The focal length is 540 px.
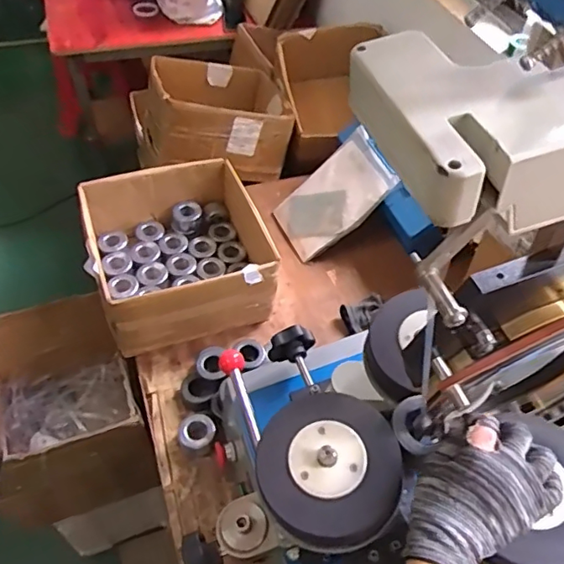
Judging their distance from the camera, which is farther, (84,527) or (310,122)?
(310,122)

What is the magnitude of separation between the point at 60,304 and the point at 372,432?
2.602 ft

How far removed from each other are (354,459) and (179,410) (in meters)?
0.535

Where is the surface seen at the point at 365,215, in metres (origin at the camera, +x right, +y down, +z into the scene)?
(0.179, -0.143, 1.156)

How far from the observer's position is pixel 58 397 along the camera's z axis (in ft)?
3.835

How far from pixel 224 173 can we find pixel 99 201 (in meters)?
0.261

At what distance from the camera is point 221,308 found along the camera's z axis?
0.995 meters

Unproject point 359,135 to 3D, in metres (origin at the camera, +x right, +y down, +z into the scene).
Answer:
(0.174, -0.327, 1.208)

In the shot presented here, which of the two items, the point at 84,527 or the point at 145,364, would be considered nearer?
the point at 145,364

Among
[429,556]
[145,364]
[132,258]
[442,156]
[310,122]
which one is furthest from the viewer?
[310,122]

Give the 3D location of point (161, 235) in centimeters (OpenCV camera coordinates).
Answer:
(-25.9, -10.0, 116.1)

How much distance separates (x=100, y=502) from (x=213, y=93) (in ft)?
3.508

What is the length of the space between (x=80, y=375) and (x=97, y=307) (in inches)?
8.63

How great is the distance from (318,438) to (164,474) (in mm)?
487

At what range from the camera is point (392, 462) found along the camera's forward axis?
0.487 m

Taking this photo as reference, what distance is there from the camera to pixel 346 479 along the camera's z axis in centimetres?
48.0

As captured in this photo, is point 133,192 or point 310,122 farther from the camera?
point 310,122

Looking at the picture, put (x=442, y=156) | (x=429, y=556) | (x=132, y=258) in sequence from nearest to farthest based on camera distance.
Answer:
(x=442, y=156) < (x=429, y=556) < (x=132, y=258)

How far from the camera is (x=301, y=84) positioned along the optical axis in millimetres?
1531

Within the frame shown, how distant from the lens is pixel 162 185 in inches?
44.46

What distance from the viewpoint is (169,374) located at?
39.52 inches

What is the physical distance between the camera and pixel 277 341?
752 mm

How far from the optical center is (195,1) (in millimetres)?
1736
